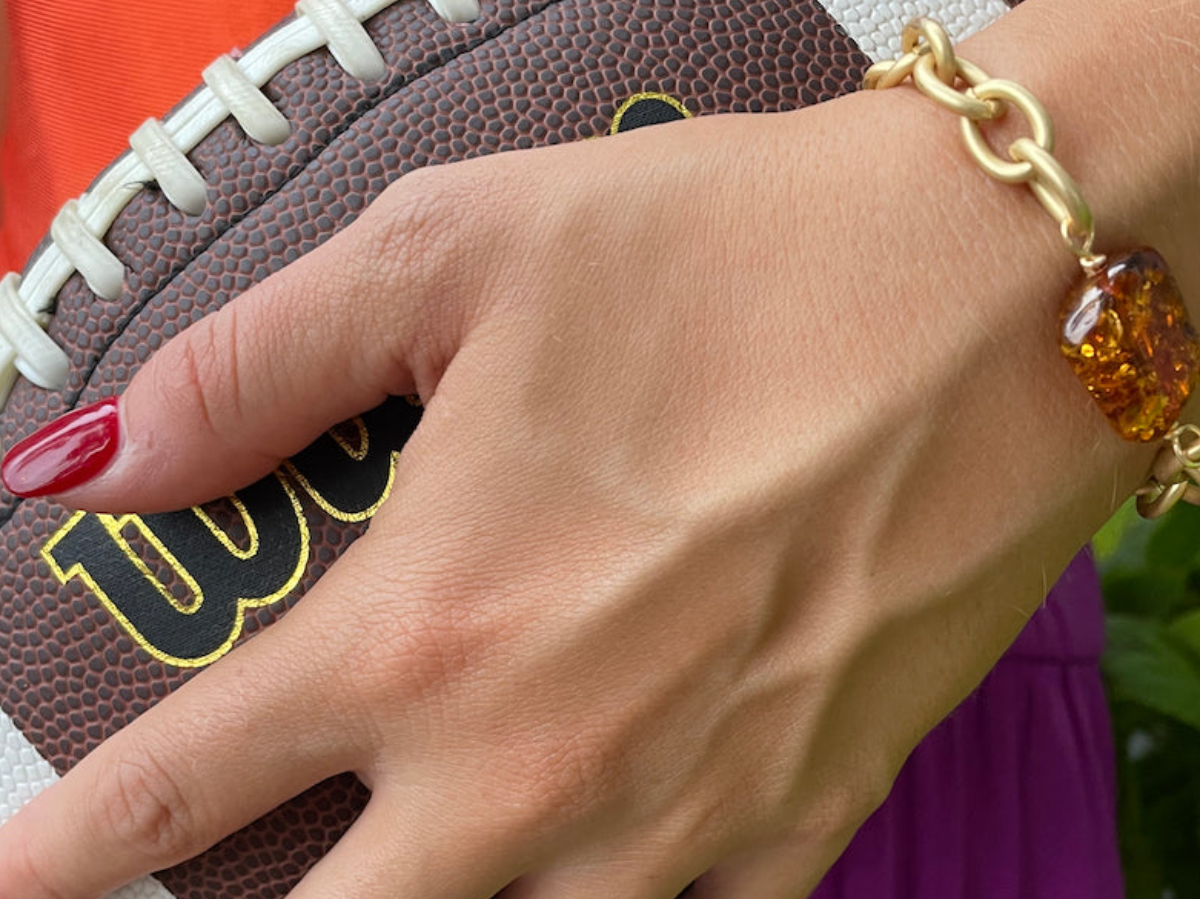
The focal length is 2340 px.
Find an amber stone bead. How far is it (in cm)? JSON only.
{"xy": [1133, 341], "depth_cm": 27.6}
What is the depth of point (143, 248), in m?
0.31
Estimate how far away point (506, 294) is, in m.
0.27
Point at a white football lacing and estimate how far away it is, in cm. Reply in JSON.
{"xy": [177, 168], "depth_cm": 31.1}
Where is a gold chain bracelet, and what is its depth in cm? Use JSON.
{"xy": [1108, 295], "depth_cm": 27.4}
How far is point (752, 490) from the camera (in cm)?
27.1
